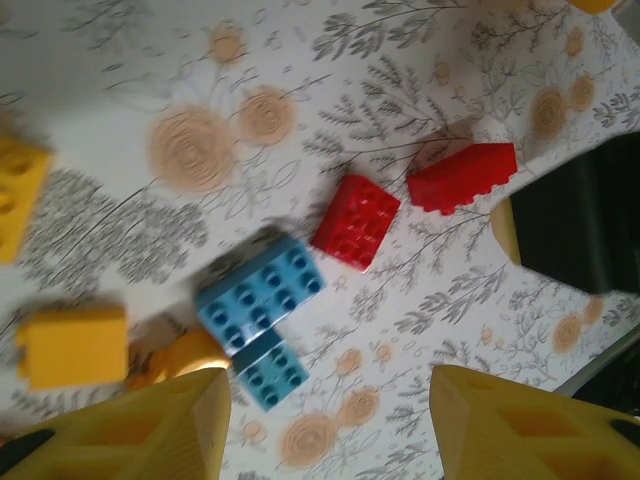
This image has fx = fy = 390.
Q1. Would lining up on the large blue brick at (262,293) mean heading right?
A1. No

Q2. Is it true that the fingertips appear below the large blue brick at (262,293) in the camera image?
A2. Yes

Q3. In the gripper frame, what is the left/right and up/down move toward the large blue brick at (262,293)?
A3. Left 1.3 inches and down 1.6 inches

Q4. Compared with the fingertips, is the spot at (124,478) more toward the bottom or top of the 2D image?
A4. Bottom

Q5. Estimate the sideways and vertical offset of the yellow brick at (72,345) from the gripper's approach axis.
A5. Left 4.5 inches and down 1.8 inches

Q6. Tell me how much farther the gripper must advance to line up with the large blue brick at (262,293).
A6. 3.9 inches

